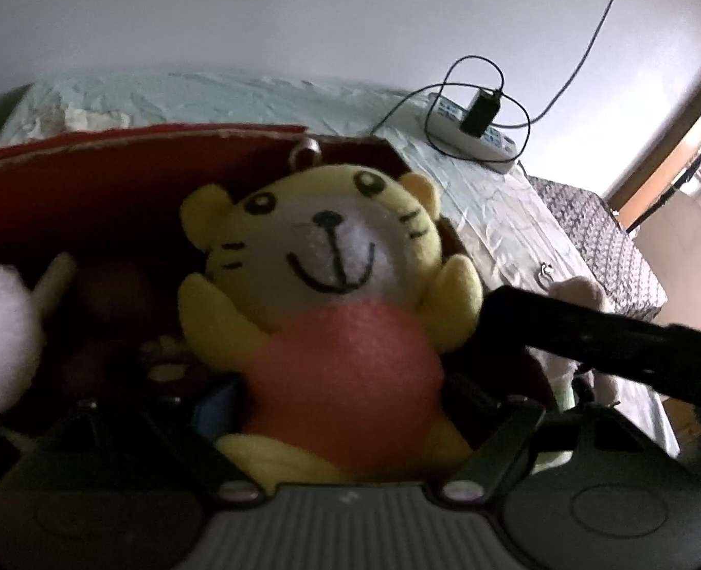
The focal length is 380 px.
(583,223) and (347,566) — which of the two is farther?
(583,223)

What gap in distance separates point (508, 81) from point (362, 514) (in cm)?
79.3

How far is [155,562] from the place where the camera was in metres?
0.04

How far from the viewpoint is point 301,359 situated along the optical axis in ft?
0.43

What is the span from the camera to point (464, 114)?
0.55 m

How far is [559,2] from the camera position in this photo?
1.577ft

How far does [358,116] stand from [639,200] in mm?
1326

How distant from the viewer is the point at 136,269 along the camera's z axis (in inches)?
7.56

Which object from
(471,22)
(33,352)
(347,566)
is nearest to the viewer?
(347,566)

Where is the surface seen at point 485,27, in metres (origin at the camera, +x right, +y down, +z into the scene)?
(0.229, -0.440, 0.515)

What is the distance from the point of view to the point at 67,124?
0.29m

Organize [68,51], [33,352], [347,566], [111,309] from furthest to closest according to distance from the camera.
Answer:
[68,51]
[111,309]
[33,352]
[347,566]

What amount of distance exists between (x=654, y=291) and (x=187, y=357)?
122.9 cm

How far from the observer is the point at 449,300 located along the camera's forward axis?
15.9 cm

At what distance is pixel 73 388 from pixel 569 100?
100.5 centimetres

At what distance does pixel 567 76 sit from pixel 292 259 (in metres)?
0.84

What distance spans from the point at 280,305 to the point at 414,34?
55.1cm

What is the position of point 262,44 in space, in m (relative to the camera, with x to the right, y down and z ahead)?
(-0.123, -0.333, 0.445)

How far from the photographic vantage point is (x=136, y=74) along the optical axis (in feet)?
1.28

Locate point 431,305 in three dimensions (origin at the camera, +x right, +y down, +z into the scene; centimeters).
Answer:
(3.4, 0.9, 16.0)

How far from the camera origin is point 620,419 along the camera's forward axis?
0.237 feet

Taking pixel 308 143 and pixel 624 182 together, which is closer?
pixel 308 143

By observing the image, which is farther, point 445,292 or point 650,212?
point 650,212
